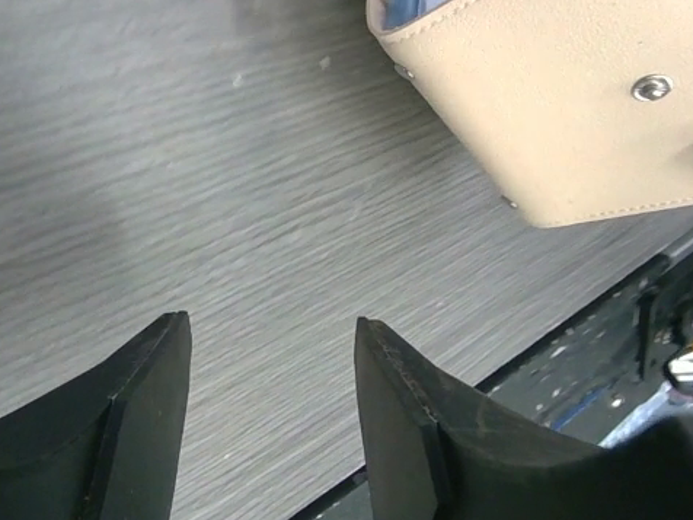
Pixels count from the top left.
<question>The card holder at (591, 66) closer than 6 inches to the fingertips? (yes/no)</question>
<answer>Yes</answer>
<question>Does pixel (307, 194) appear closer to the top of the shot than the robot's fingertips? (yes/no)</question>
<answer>Yes</answer>
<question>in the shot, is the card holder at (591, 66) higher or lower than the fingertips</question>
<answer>Higher</answer>
